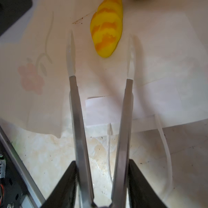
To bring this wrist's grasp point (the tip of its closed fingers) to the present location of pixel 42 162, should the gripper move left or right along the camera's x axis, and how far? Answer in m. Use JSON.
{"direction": "left", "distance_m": 0.121}

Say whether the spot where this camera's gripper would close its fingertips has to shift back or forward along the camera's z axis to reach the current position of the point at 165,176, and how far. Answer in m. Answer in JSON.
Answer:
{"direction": "forward", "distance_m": 0.056}

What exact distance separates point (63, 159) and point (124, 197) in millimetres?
171

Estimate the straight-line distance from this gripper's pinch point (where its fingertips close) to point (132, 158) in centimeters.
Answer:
9.0

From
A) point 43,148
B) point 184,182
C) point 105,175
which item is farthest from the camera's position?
point 43,148

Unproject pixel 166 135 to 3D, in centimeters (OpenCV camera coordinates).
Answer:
(8.3, 3.9, 15.9)

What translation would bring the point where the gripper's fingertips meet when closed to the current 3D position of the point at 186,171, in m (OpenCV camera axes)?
(0.102, 0.027, 0.048)

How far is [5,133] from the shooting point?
1.020 feet

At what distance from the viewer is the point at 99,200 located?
175mm

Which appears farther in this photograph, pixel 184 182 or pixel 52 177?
pixel 52 177

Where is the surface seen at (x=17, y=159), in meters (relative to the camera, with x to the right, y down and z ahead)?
(-0.197, 0.119, 0.262)

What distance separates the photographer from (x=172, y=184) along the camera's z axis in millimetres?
146

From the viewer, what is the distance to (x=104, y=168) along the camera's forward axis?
0.18 meters

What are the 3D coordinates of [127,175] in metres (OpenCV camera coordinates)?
(0.016, 0.046, 0.082)

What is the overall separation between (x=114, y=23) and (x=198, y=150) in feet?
0.68

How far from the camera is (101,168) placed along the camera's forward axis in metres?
0.18

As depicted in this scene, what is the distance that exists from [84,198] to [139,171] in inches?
1.51

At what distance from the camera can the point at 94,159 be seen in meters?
0.19

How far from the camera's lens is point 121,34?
0.21 m

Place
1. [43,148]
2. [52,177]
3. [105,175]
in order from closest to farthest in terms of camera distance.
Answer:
[105,175], [52,177], [43,148]

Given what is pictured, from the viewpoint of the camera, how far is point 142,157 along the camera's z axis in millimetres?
165

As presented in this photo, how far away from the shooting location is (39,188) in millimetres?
224

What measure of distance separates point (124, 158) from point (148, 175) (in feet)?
0.33

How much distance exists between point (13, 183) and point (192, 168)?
315 millimetres

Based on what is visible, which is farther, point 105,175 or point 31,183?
point 31,183

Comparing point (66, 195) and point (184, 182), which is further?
point (184, 182)

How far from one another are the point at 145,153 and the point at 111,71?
132 millimetres
